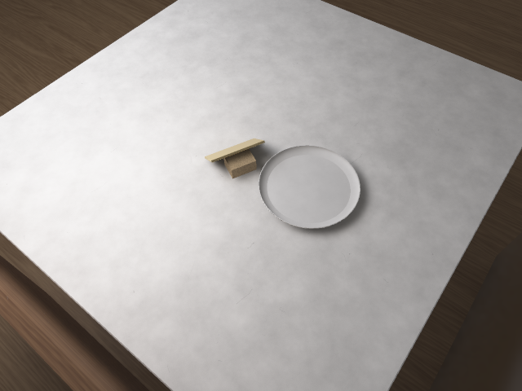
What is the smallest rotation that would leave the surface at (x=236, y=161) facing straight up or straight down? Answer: 0 degrees
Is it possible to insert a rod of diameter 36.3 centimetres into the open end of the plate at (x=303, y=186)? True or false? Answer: false
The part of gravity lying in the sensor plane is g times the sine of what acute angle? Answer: 34 degrees
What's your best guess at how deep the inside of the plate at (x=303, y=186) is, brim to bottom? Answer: 1.2 centimetres
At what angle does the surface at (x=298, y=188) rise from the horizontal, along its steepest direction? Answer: 0 degrees
